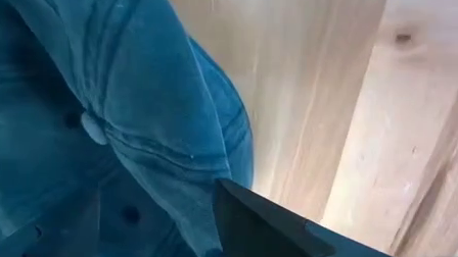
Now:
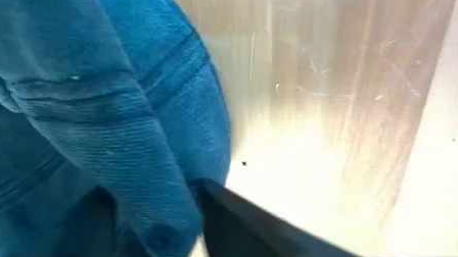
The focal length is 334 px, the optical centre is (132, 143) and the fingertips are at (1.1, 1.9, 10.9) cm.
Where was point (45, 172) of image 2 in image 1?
[93, 181]
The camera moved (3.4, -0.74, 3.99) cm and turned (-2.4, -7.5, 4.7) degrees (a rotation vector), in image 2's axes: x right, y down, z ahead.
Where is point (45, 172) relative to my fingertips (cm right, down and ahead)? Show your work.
Same point in image 1: (93, 181)
Lens distortion: small
Without the rotation = (93, 181) rotated by (2.4, 7.5, -4.7) degrees = (140, 168)
Disparity in x = 140 - 45 = 95 px
Pixels from centre = 140 - 132 = 8 px
Depth = (focal length · move right - pixels from centre · move ahead) / disparity = (334 · 3.4 - 8 · 3.99) / 95 = (1135.6 - 31.92) / 95 = 1103.68 / 95 = 11.6 cm
Right of the camera = (x - centre x) · depth / focal length = (45 - 132) · 11.6 / 334 = -3.0 cm
Down from the camera = (y - centre y) · depth / focal length = (172 - 143) · 11.6 / 334 = 1.0 cm
Offset = (right, down, depth) - fingertips = (-3.0, 1.0, 11.6) - (1.1, 1.9, 10.9) = (-4.1, -0.9, 0.7) cm
If I closed now, would that point be between the fingertips? maybe
